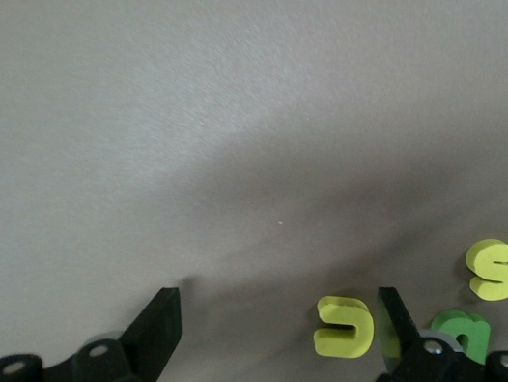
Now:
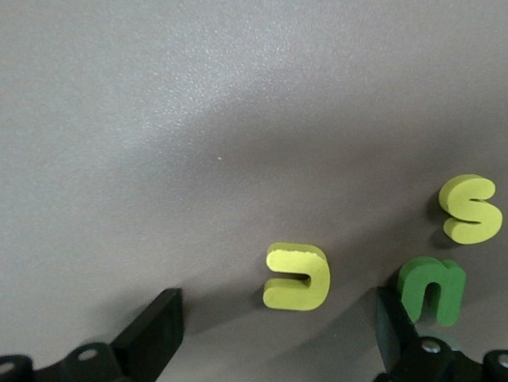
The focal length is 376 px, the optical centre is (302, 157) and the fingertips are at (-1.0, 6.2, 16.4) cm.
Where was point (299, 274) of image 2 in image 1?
[347, 325]
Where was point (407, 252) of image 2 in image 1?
[438, 306]
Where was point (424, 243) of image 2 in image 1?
[453, 298]
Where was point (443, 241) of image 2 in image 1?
[470, 297]
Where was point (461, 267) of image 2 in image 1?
[486, 321]
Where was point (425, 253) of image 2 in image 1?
[454, 307]
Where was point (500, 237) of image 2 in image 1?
out of view
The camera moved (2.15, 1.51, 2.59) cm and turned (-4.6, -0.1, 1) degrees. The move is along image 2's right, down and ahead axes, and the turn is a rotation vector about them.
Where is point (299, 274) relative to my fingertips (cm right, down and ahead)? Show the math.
In image 1: (347, 325)
Lens distortion: small
Without the rotation = (347, 325) rotated by (4.6, 0.1, -1) degrees = (349, 289)
Parallax in x = 349 - 299 = 50 px
Pixels from centre = 349 - 302 = 47 px
Depth = (focal length × move right - pixels from centre × move ahead) / parallax = (376 × 2.15 - 47 × 2.59) / 50 = (808.4 - 121.73) / 50 = 686.67 / 50 = 13.7 cm
Right of the camera = (x - centre x) × depth / focal length = (299 - 302) × 13.7 / 376 = -0.1 cm
Down from the camera = (y - centre y) × depth / focal length = (274 - 157) × 13.7 / 376 = 4.3 cm
Offset = (right, down, depth) - fingertips = (-0.1, 4.3, 13.7) - (-1.0, 6.2, 16.4) = (0.9, -1.9, -2.7) cm
Would the fingertips close on that exact spot? no
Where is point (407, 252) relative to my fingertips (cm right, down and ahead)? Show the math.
In image 1: (438, 306)
Lens distortion: small
Without the rotation = (438, 306) rotated by (4.6, 0.1, -1) degrees = (437, 270)
Parallax in x = 437 - 407 = 30 px
Pixels from centre = 437 - 302 = 135 px
Depth = (focal length × move right - pixels from centre × move ahead) / parallax = (376 × 2.15 - 135 × 2.59) / 30 = (808.4 - 349.65) / 30 = 458.75 / 30 = 15.3 cm
Right of the camera = (x - centre x) × depth / focal length = (407 - 302) × 15.3 / 376 = 4.3 cm
Down from the camera = (y - centre y) × depth / focal length = (252 - 157) × 15.3 / 376 = 3.9 cm
Offset = (right, down, depth) - fingertips = (4.3, 3.9, 15.3) - (-1.0, 6.2, 16.4) = (5.3, -2.3, -1.1) cm
Would the fingertips close on that exact spot? no
